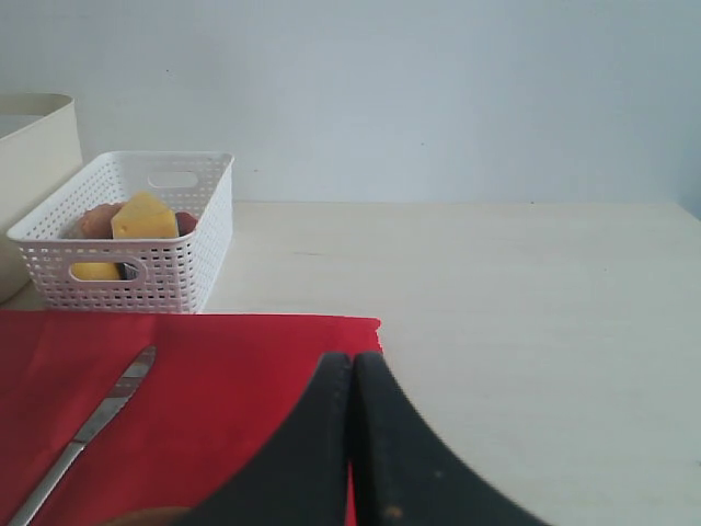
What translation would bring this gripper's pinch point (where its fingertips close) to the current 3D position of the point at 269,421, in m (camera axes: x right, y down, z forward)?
(-0.054, 0.087, 0.244)

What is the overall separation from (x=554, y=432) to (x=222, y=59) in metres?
0.505

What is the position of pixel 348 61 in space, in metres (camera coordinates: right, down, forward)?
(0.001, -0.205, 0.617)

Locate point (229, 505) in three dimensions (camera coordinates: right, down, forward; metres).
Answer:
(-0.014, 0.031, 0.064)

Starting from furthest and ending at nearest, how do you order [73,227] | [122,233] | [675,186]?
[675,186] → [73,227] → [122,233]

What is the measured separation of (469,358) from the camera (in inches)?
17.26

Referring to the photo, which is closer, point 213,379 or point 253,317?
point 213,379

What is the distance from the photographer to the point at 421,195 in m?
0.706

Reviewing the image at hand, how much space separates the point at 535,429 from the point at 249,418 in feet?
0.645

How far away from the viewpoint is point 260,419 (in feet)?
1.199

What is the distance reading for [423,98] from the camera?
2.091 feet

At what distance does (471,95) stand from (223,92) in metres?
0.291

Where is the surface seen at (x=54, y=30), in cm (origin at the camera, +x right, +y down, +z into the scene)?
(-32.7, -23.5, 60.6)

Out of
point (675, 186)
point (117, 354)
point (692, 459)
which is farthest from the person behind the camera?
point (675, 186)

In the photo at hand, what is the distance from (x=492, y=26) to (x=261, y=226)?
34.4cm

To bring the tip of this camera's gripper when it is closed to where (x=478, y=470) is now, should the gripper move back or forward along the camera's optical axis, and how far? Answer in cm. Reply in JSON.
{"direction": "forward", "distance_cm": 22.5}

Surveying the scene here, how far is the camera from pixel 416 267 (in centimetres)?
56.3

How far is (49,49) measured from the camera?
617 mm

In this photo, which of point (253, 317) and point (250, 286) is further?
point (250, 286)

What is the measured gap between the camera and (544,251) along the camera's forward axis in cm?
59.5

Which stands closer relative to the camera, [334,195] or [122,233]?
[122,233]

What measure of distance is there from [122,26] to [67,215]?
231 mm

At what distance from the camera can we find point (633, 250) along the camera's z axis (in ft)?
1.966

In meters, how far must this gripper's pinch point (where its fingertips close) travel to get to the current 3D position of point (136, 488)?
0.262

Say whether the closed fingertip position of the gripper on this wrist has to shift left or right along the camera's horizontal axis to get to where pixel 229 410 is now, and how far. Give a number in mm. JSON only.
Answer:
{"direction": "left", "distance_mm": 83}

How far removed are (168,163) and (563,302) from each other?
1.449 feet

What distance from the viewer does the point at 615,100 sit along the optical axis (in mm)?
636
